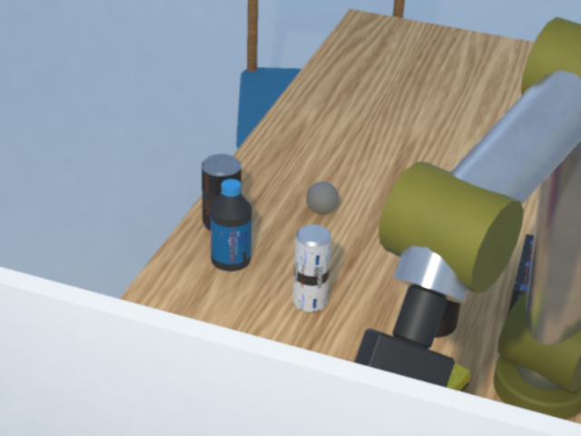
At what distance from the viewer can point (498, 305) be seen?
1.640m

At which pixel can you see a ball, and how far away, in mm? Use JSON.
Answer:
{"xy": [322, 197], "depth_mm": 1791}

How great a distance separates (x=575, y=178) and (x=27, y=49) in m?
3.068

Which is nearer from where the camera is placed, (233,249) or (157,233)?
(233,249)

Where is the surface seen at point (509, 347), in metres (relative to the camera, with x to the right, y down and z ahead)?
(0.297, 0.176, 1.422)

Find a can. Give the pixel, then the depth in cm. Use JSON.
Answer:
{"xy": [311, 268], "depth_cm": 155.5}

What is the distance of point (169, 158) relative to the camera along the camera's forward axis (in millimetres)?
3313

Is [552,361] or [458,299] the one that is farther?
[552,361]

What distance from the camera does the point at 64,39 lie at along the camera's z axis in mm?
3985

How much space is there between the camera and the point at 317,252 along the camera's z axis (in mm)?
1538

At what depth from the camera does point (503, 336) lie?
1.424 meters

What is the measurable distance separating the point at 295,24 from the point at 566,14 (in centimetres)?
114.5

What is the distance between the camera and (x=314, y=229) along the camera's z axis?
5.118 feet

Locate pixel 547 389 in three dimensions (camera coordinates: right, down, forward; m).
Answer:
(0.353, 0.235, 1.437)

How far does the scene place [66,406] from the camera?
1.014 m

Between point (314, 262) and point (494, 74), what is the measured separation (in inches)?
36.58

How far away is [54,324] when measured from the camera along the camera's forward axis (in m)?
0.956

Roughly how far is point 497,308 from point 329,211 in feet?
1.133

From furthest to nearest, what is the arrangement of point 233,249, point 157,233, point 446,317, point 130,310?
point 157,233, point 233,249, point 446,317, point 130,310
